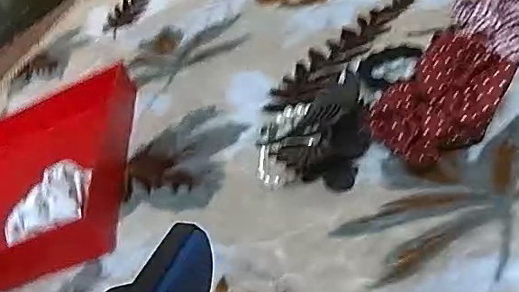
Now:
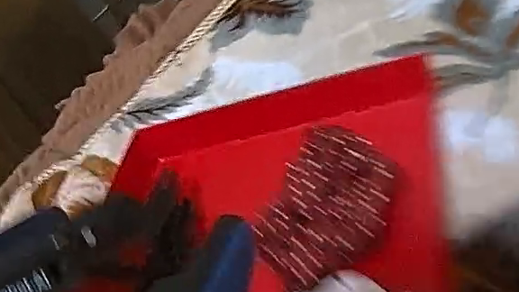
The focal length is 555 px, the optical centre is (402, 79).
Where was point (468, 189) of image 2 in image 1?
[139, 132]
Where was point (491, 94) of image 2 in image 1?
[165, 83]
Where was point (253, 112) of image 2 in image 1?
[22, 119]
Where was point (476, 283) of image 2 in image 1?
[134, 174]
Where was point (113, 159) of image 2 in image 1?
out of view
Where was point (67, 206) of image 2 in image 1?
out of view
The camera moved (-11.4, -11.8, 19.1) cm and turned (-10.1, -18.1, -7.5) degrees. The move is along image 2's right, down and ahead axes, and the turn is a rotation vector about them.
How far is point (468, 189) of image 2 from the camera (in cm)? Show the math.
Same point in image 1: (139, 132)
Lens distortion: too large to triangulate
Depth by eye ≈ 29.8 cm
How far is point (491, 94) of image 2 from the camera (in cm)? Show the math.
Same point in image 1: (165, 83)
Lens distortion: too large to triangulate
Depth by eye ≈ 34.8 cm
